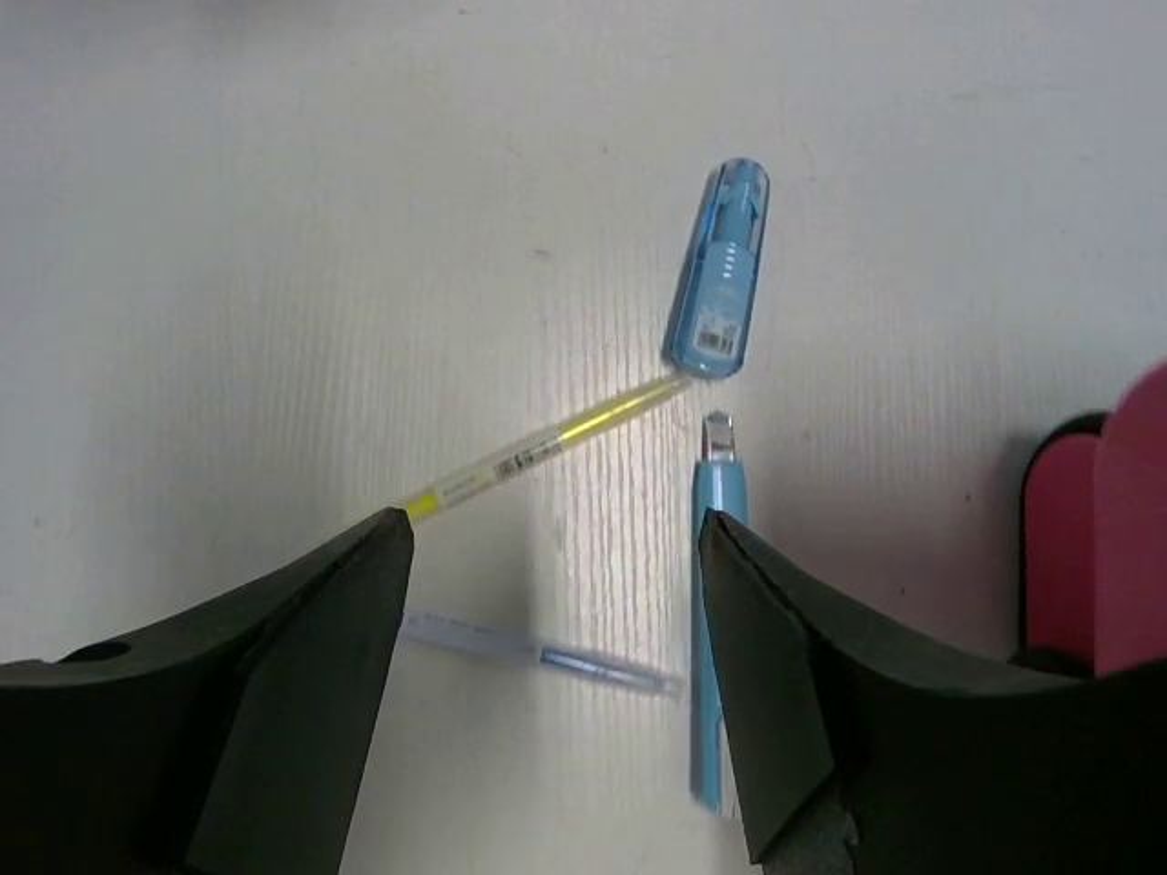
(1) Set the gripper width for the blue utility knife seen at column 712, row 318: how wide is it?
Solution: 2.6 centimetres
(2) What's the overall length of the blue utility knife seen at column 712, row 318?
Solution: 8.6 centimetres
